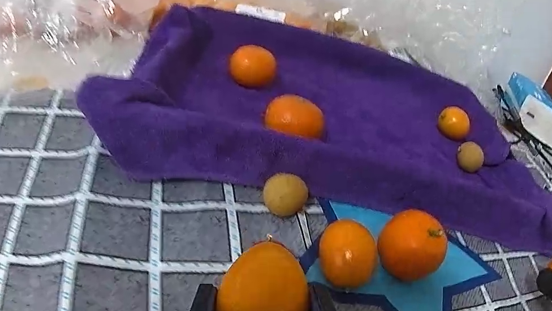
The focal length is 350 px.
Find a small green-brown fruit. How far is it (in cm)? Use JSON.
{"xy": [285, 195], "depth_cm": 19.3}
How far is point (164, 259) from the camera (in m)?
0.169
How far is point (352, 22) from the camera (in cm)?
38.1
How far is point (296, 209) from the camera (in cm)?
19.7
